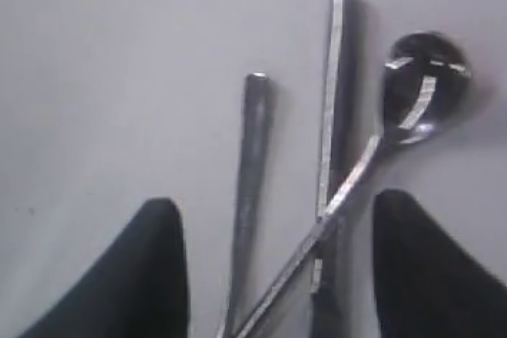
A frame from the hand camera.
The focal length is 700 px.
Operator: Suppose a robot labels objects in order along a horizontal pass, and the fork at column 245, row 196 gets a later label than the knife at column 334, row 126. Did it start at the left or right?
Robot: Right
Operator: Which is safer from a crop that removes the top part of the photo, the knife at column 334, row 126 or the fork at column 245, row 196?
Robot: The fork
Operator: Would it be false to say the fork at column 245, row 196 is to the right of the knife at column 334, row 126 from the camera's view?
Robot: Yes
